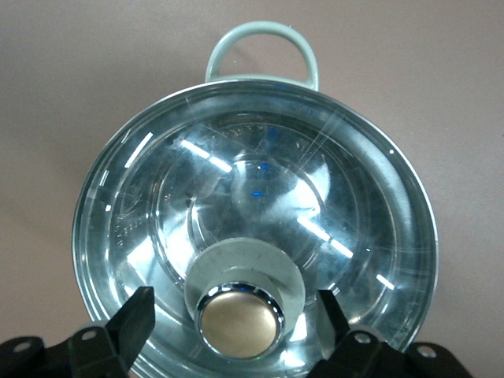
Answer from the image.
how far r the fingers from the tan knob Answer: 1.6 centimeters.
